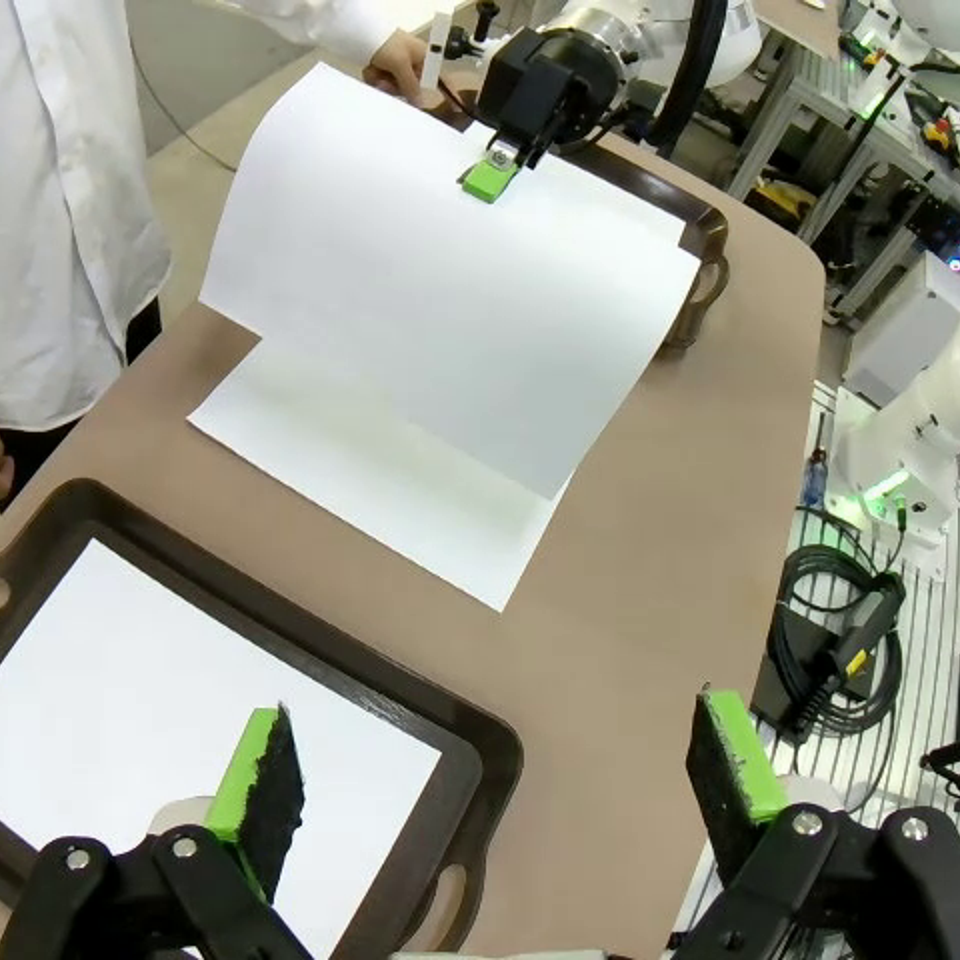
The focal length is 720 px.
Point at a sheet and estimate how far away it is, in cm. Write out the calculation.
Pixel: (325, 435)
Edges: (222, 384), (531, 553)
Size in the image = sqrt((531 - 222)^2 + (553 - 384)^2) = 352 px
Real size ≈ 29.3 cm
Distance = focal length * real size / size in the image = 720 * 29.3 / 352 = 59.9 cm
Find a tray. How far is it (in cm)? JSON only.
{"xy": [459, 811], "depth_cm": 46.6}
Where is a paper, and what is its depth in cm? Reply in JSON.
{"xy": [507, 321], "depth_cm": 45.0}
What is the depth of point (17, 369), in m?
0.58
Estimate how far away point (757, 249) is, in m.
0.88
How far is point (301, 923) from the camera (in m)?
0.40
